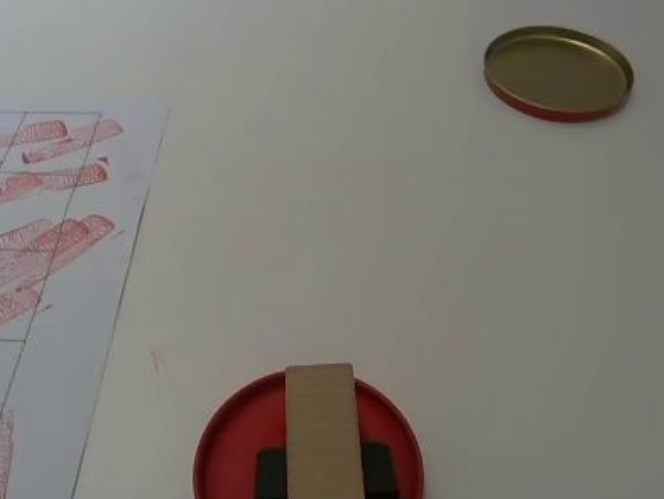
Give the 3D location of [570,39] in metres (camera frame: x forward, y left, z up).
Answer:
(0.325, -0.112, 0.098)

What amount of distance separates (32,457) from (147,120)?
152mm

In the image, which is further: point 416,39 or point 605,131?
point 416,39

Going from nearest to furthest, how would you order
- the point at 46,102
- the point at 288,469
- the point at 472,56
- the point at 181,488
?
1. the point at 288,469
2. the point at 181,488
3. the point at 46,102
4. the point at 472,56

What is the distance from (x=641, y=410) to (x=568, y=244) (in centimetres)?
7.0

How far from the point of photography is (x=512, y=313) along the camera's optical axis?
0.775 ft

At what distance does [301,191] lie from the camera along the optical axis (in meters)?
0.268

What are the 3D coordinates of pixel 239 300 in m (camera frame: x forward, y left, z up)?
(0.234, 0.033, -0.018)

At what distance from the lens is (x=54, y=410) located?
0.205 m

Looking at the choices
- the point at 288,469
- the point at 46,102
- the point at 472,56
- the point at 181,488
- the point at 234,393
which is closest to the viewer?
the point at 288,469

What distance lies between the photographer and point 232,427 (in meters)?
0.198

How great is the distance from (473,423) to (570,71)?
18.4 cm

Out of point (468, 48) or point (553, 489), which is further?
point (468, 48)

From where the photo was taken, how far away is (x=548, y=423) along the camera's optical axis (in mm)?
209

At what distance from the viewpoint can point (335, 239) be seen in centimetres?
25.3

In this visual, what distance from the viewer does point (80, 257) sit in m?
0.243

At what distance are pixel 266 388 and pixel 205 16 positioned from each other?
20.9cm

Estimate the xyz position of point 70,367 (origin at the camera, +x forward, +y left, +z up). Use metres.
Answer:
(0.215, 0.087, -0.039)

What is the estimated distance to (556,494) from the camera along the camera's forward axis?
19.4 centimetres

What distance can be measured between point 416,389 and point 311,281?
2.16 inches

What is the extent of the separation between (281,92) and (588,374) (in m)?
0.176

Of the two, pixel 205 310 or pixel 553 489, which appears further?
pixel 205 310

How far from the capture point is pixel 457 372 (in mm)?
220
